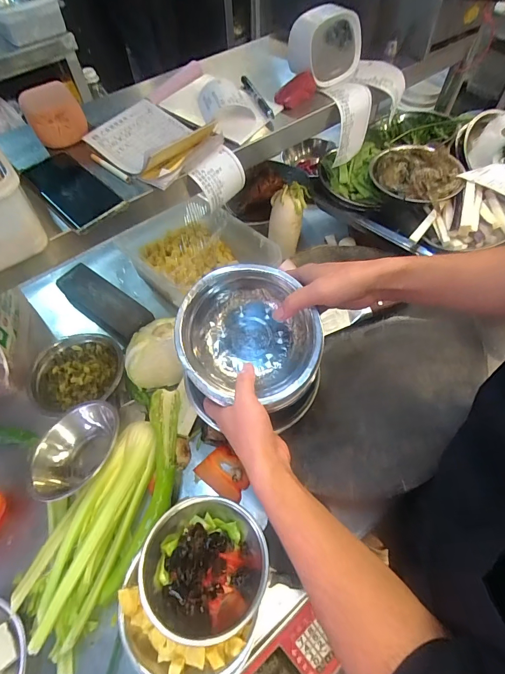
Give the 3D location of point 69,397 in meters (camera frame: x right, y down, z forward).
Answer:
(-0.324, 0.107, 0.635)

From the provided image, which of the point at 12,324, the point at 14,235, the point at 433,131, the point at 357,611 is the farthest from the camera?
the point at 433,131

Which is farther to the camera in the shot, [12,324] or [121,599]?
[12,324]

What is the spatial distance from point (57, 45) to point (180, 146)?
1.57 metres

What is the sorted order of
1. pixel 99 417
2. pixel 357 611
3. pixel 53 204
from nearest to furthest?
1. pixel 357 611
2. pixel 53 204
3. pixel 99 417

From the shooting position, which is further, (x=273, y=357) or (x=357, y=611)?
(x=273, y=357)

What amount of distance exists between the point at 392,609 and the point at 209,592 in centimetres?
24.7

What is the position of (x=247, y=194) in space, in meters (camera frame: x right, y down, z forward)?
(-0.010, -0.312, 0.786)

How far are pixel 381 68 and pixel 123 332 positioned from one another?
70.3 centimetres

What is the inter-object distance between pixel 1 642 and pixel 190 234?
2.512 feet

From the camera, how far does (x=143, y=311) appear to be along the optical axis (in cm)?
70.2

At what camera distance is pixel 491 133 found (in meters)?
0.75

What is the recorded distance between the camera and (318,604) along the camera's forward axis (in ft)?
0.95

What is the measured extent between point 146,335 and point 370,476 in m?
0.42

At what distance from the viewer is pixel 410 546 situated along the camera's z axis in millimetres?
507

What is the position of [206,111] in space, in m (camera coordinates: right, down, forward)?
(-0.073, -0.355, 0.565)

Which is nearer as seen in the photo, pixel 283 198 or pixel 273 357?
pixel 273 357

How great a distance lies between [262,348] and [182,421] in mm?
208

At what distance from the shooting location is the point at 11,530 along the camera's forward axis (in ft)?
1.83

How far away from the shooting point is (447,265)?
0.40m

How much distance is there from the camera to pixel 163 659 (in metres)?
0.43

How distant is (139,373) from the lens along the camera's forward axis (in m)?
0.61

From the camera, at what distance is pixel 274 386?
1.434ft
